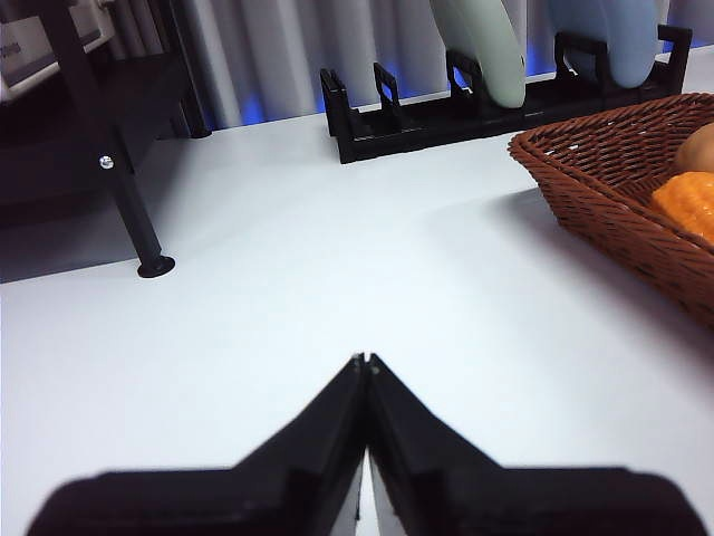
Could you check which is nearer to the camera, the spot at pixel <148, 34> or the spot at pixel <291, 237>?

the spot at pixel <291, 237>

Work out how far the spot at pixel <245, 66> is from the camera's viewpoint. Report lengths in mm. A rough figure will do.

728 millimetres

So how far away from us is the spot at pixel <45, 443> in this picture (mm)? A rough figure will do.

265 millimetres

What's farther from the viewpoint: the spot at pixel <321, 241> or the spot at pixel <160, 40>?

the spot at pixel <160, 40>

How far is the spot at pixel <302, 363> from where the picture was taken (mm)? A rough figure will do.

296 millimetres

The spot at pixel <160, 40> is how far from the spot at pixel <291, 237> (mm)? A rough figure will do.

411 millimetres

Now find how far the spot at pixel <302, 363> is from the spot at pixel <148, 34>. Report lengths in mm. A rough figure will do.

562 millimetres

